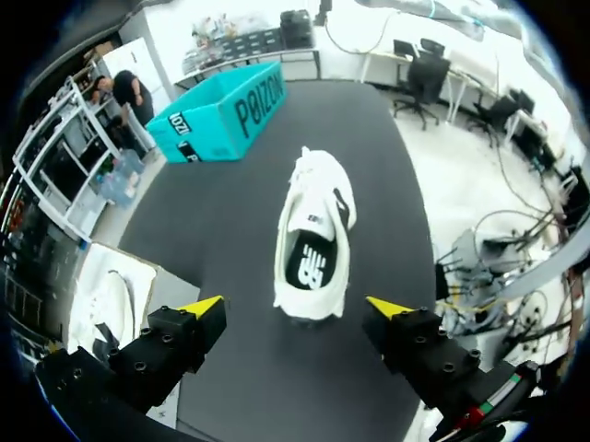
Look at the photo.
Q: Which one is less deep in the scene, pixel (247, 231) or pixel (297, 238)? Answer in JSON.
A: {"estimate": "pixel (297, 238)"}
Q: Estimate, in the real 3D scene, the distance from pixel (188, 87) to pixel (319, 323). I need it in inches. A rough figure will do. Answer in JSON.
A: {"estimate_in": 150}
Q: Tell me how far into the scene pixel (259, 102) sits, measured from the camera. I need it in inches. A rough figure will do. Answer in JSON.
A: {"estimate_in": 18}
